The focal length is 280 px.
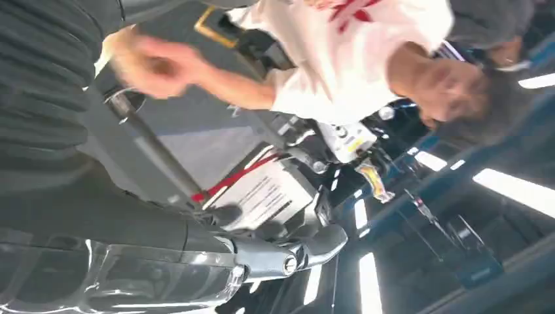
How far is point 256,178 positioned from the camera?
9281 millimetres
